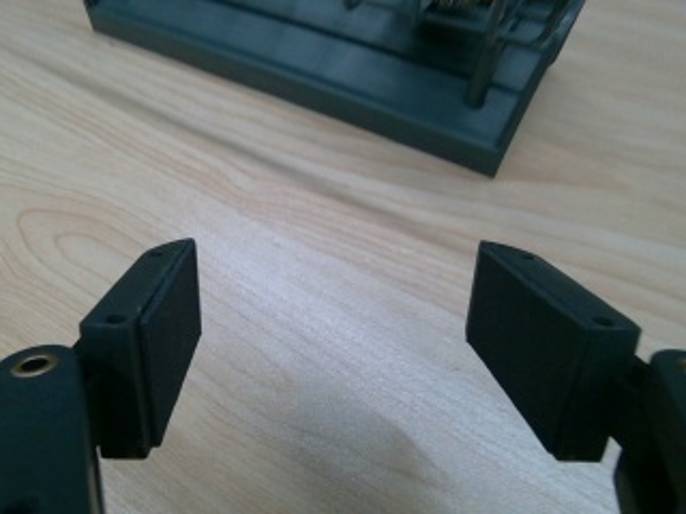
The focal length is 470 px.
- The point at (x=442, y=345) and the basket seen at (x=348, y=65): distance (centimetres)?
- 12.9 centimeters.
- Going by depth from the camera, is the point at (x=427, y=73) the nearer one relative to the point at (x=125, y=65)? True or false?
- True.
- What margin of depth does the point at (x=219, y=116) have over the point at (x=157, y=412) (centimetres)?
- 13.5 centimeters.
- Which is farther from the spot the photo was taken from, the point at (x=534, y=348) or the basket seen at (x=348, y=65)?
- The basket seen at (x=348, y=65).
